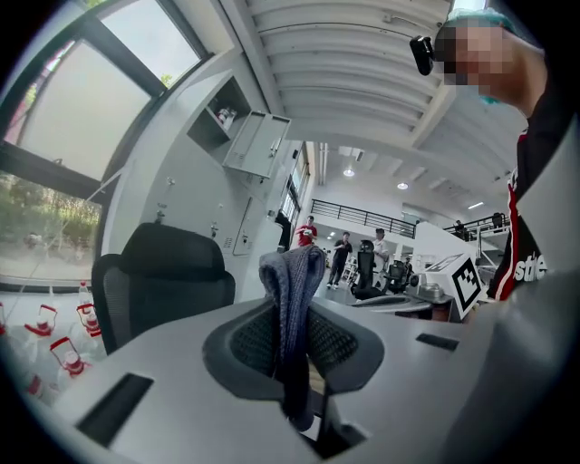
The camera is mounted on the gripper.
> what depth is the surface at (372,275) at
~1.78 metres
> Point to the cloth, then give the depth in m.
(293,308), 0.08 metres
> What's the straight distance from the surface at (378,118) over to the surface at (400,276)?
~3.95 metres
